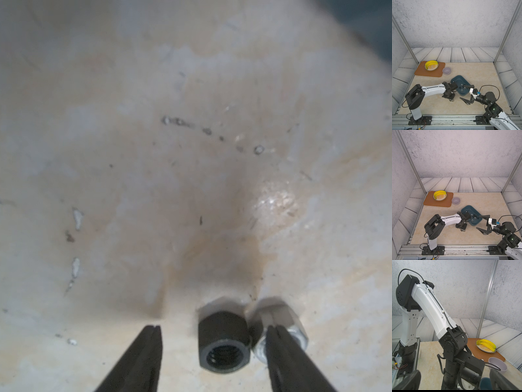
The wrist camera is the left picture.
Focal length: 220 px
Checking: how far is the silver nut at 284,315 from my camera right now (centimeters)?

9.5cm

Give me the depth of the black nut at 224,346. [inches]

3.8in

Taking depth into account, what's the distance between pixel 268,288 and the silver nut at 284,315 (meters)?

0.013m

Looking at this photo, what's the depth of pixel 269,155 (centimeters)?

7.5cm

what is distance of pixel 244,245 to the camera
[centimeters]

8.8cm

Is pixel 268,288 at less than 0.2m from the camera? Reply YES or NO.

YES

